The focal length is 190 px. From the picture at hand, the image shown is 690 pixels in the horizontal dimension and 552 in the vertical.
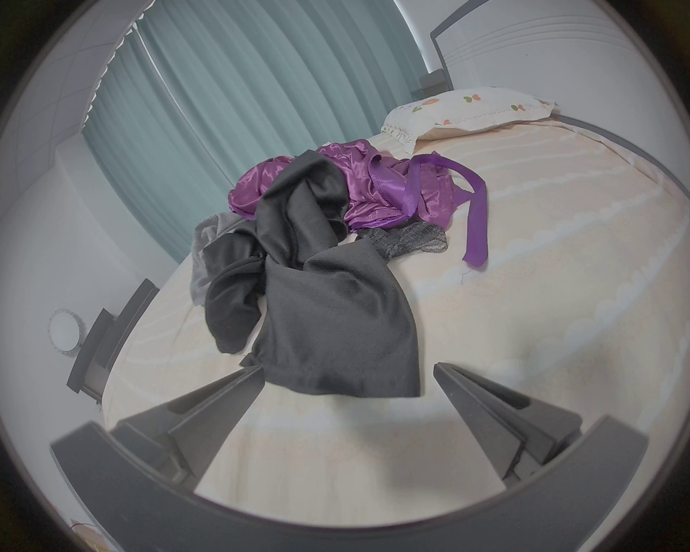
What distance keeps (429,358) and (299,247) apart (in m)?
0.166

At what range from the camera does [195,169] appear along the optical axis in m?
1.225

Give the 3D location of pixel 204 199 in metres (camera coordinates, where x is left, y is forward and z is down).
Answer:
(1.338, 1.436, -0.734)

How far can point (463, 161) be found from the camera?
0.238m

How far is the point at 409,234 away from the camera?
0.539 feet

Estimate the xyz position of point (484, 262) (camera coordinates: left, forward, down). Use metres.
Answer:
(-0.105, 0.119, -0.010)

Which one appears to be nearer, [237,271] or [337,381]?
[337,381]

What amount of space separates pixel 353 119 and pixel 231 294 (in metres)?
1.381

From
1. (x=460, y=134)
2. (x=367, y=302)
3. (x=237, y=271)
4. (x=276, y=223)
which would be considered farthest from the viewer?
(x=460, y=134)

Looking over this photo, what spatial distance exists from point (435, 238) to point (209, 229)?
335 mm

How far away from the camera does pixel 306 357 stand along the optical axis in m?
0.125

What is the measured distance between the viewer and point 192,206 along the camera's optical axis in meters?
1.487

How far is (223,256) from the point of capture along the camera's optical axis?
203 millimetres

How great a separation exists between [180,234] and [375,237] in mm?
2564

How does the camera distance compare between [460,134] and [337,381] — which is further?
[460,134]

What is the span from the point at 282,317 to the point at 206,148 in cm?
180.0

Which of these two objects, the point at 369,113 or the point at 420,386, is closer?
the point at 420,386

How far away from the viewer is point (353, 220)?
0.224 meters

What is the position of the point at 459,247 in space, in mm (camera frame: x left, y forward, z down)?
(-97, 141, -25)

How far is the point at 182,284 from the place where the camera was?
1.777 ft

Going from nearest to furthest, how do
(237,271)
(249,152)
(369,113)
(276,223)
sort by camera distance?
(237,271), (276,223), (369,113), (249,152)

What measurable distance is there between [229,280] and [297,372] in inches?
4.53

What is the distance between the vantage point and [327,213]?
0.739ft
